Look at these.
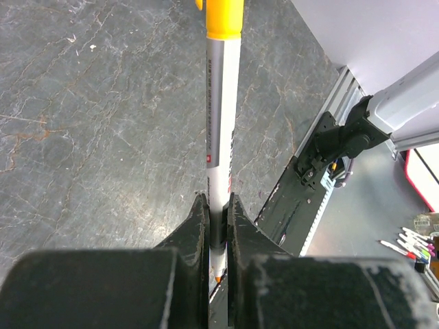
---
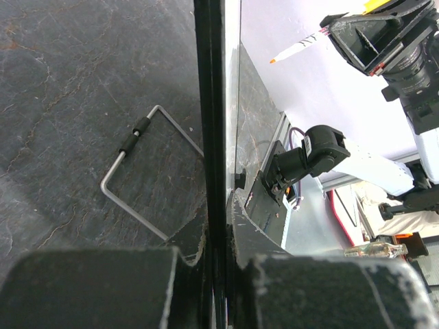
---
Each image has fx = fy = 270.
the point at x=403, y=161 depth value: 78.9 centimetres
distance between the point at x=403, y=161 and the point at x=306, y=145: 44.2 centimetres
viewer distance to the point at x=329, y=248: 74.6 centimetres
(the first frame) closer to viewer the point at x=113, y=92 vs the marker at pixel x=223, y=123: The marker at pixel x=223, y=123
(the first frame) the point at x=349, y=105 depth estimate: 70.3 centimetres
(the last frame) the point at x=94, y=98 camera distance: 26.2 centimetres
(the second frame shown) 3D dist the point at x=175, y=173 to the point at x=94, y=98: 11.9 centimetres
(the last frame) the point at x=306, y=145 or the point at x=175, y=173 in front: The point at x=175, y=173
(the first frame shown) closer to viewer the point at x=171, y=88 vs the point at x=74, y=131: The point at x=74, y=131
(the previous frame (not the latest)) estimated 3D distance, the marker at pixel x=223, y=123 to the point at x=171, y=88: 33.9 centimetres
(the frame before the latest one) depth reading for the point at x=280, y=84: 56.1 centimetres
